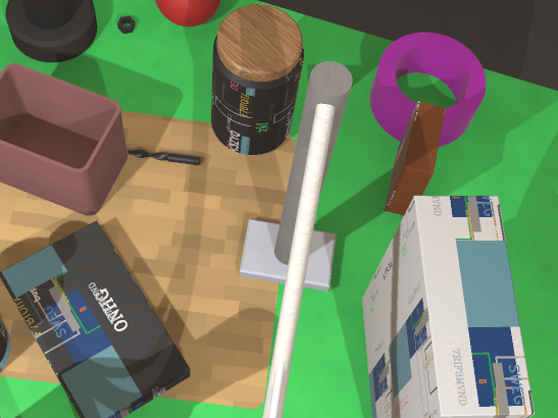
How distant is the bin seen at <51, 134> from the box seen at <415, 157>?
approx. 14.0 inches
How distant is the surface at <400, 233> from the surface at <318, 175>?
approx. 4.7 inches
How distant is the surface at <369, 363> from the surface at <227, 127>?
approx. 10.1 inches
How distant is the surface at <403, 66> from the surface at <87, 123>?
approx. 13.0 inches
